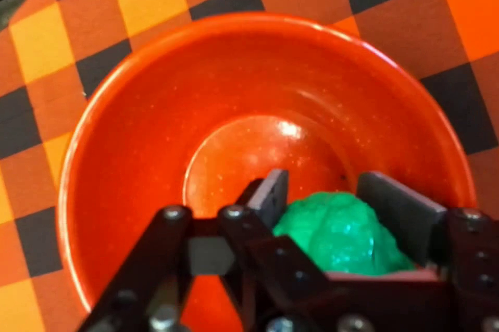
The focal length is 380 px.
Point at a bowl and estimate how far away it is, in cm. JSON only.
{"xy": [258, 93], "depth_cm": 18.8}
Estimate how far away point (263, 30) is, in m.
0.152
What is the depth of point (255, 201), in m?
0.134
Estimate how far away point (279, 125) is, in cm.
19.8
